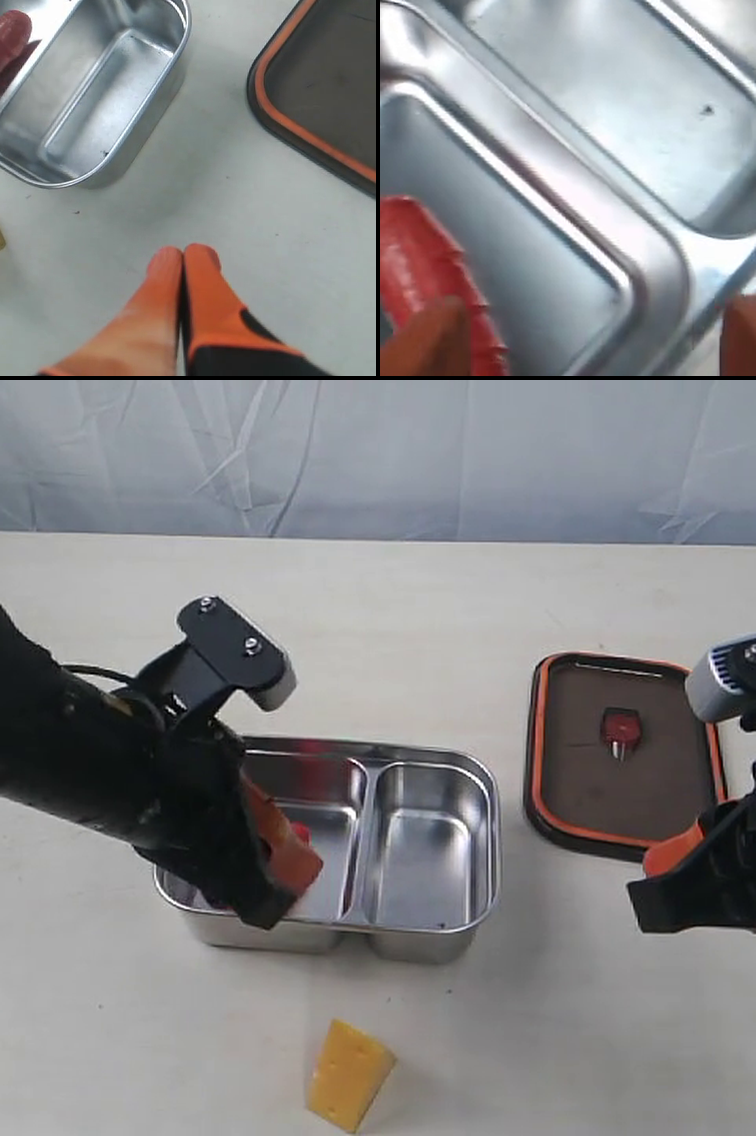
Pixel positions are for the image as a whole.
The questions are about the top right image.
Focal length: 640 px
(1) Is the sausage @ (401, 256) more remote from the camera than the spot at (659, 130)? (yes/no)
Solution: no
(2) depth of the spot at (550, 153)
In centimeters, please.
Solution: Roughly 20 cm from the viewpoint.
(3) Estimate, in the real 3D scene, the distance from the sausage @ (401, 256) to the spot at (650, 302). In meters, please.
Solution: Close to 0.08 m.
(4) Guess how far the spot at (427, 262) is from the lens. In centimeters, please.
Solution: About 20 cm from the camera.
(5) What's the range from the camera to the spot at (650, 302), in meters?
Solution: Close to 0.21 m.
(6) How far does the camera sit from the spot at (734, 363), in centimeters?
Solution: Roughly 11 cm.
